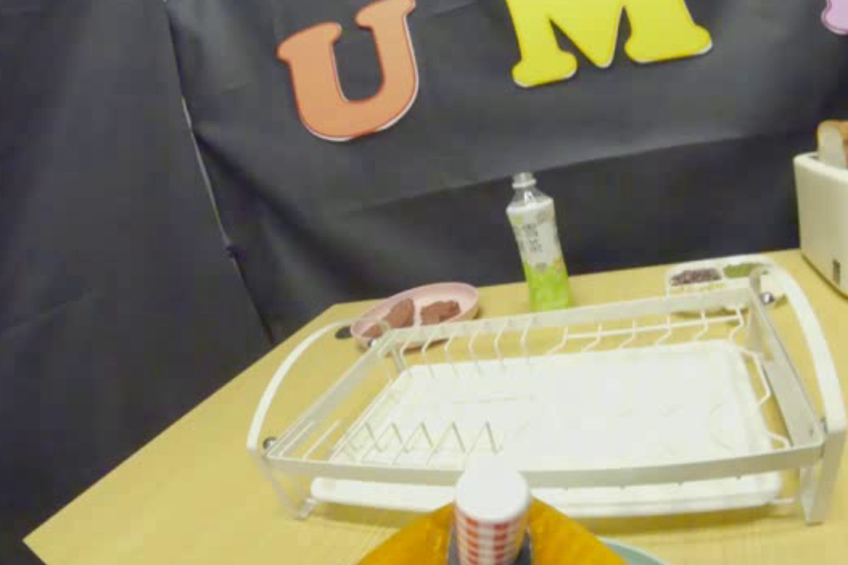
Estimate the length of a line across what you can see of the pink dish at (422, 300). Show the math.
Physical size ≈ 21.1 cm
Edges: (352, 325), (476, 294)
Size in pixels = sqrt((476 - 352)^2 + (325 - 294)^2) = 128 px
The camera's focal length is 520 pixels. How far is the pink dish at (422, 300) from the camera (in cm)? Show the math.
Distance from the camera = focal length * physical size / size in pixels = 520 * 21.1 / 128 = 85.7 cm
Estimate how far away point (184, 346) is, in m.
0.998
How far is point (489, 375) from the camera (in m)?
0.549
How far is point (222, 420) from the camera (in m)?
0.610
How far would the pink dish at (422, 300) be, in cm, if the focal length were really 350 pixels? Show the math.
Distance from the camera = focal length * physical size / size in pixels = 350 * 21.1 / 128 = 57.7 cm
